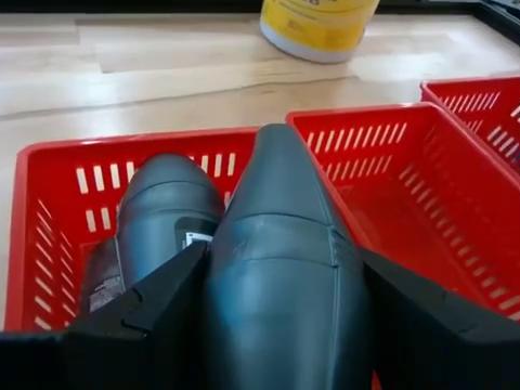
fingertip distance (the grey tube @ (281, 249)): 3.0 centimetres
